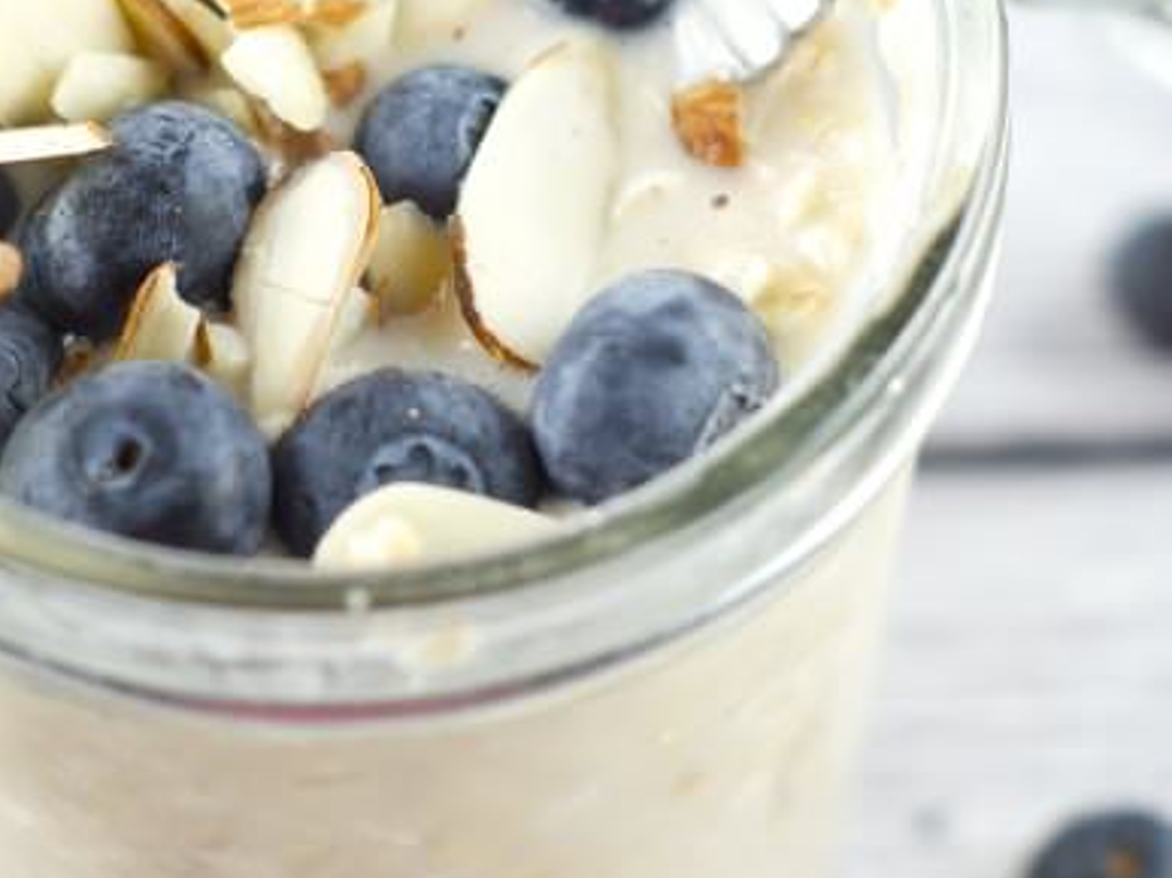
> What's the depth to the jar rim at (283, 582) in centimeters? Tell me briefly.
Somewhere near 24.9 cm.
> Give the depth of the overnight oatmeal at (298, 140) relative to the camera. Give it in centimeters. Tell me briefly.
Around 28.1 cm.
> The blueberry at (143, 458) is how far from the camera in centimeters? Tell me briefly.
Close to 25.5 cm.
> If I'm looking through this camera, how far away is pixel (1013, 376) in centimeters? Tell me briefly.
About 36.8 cm.
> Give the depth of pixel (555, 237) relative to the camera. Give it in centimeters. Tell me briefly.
27.5 cm from the camera.
